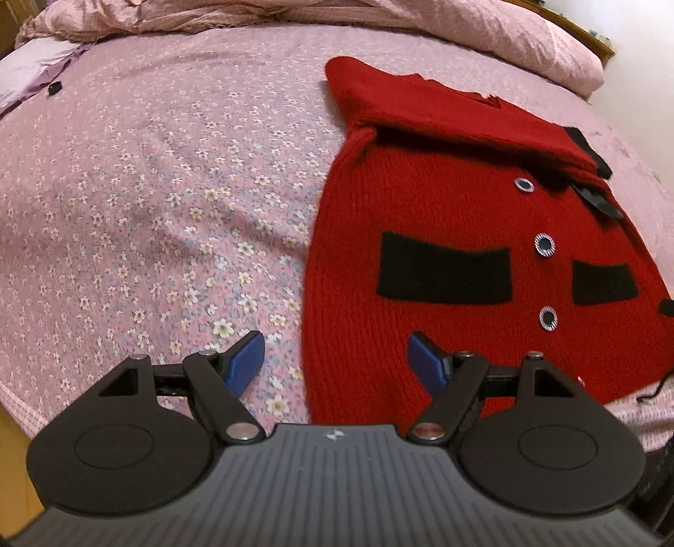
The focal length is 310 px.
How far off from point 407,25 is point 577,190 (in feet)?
1.891

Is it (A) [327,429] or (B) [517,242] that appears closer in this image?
(A) [327,429]

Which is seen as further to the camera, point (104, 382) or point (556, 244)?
point (556, 244)

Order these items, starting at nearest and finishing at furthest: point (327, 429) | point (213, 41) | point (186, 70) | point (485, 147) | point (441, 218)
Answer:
point (327, 429) → point (441, 218) → point (485, 147) → point (186, 70) → point (213, 41)

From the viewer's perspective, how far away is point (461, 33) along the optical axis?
0.591 metres

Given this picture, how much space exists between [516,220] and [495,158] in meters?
0.083

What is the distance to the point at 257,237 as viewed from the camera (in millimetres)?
211

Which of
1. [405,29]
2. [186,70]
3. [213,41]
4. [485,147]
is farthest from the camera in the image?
[405,29]

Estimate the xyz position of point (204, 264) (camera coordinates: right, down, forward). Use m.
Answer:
(-0.085, 0.000, 0.191)

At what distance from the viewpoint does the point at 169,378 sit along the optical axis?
8.5cm

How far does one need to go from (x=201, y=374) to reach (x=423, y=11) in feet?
2.713

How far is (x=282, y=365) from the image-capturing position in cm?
17.3

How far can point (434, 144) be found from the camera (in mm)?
284

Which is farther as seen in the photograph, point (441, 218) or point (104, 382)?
point (441, 218)

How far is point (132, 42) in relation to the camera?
0.456m

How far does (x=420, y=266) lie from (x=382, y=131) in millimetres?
140

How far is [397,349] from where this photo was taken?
19.3cm

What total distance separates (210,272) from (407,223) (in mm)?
143

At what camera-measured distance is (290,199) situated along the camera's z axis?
0.233 m

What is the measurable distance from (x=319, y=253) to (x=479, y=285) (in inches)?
4.93

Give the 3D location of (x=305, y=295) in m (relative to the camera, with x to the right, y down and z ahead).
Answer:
(-0.020, 0.019, 0.195)

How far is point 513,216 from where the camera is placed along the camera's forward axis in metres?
0.254

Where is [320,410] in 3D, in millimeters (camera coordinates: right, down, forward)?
(-9, 81, 163)
